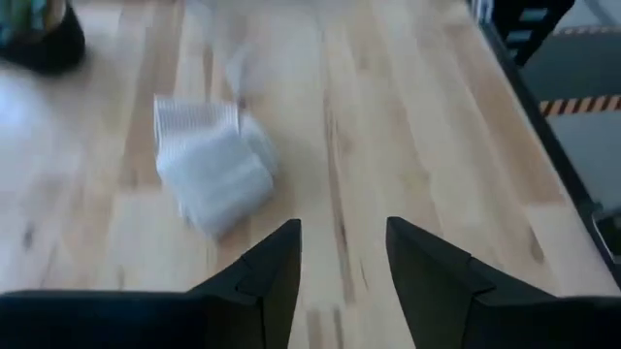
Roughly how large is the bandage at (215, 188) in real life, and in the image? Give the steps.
True size ≈ 12.6 cm
Edge pixels: (215, 103), (215, 237)
Size in pixels = 237 − 103 = 134 px
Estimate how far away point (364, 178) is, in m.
0.317
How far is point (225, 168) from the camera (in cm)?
27.1
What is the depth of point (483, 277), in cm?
6.4
